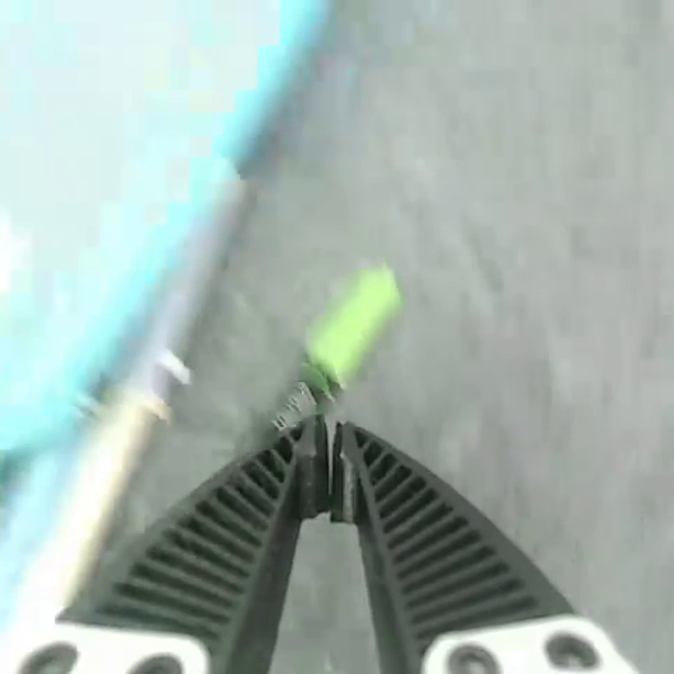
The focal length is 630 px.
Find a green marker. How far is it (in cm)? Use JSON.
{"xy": [346, 333], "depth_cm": 19.7}
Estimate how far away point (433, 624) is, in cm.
8.0
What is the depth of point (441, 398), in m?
0.210
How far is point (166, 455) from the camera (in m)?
0.174
